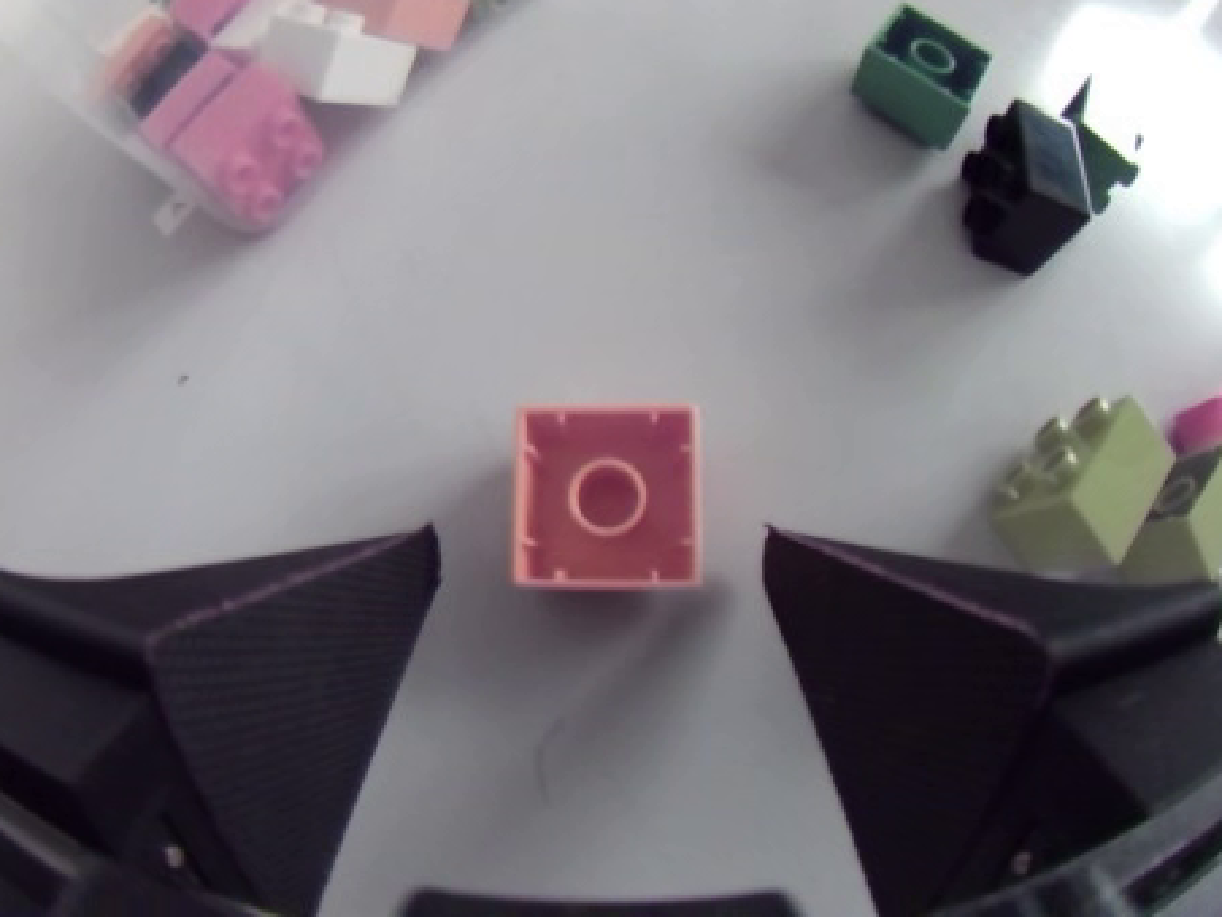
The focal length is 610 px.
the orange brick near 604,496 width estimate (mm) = 30
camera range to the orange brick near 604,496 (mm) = 105
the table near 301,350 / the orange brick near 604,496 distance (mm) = 86
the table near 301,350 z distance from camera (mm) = 139
